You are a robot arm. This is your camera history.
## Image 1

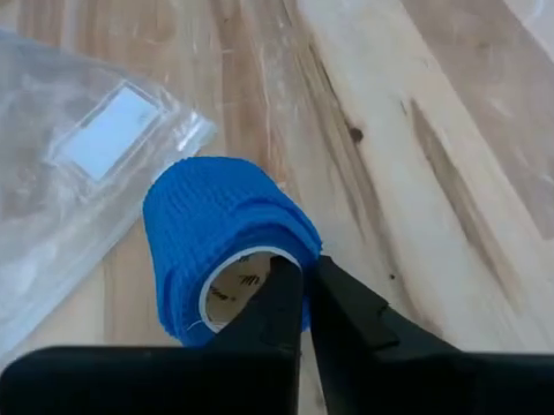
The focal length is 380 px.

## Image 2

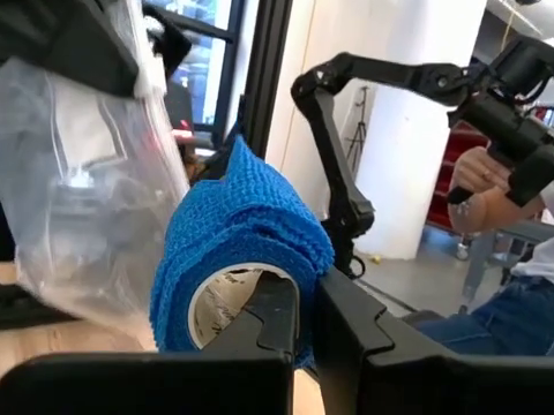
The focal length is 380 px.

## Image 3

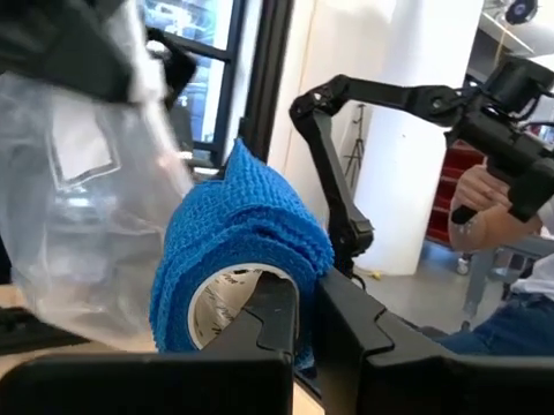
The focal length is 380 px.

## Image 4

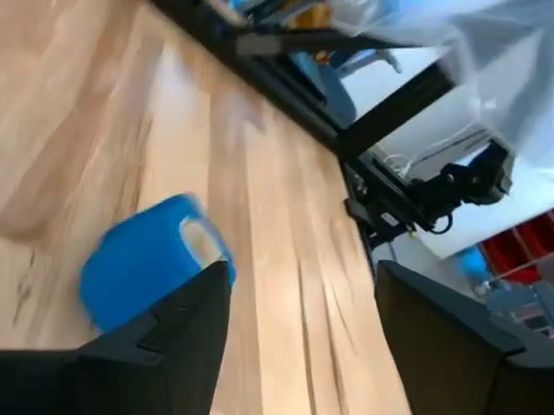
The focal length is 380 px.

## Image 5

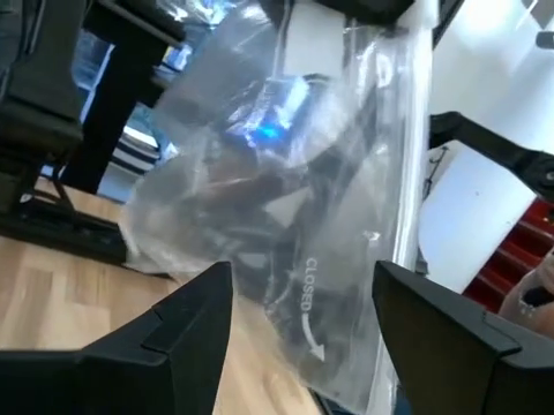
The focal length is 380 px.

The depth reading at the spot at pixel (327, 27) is 15 cm.
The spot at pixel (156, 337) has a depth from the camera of 6 cm.
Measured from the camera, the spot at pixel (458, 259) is 294 cm away.
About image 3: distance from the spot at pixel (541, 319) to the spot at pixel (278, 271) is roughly 65 cm
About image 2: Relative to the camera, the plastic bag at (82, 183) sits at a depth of 15 cm.
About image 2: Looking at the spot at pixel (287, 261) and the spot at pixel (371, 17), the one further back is the spot at pixel (371, 17).
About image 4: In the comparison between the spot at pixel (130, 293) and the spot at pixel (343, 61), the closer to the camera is the spot at pixel (130, 293).
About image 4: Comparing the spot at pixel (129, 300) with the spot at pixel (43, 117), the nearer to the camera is the spot at pixel (129, 300).
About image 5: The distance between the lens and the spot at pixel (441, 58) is 258 cm.
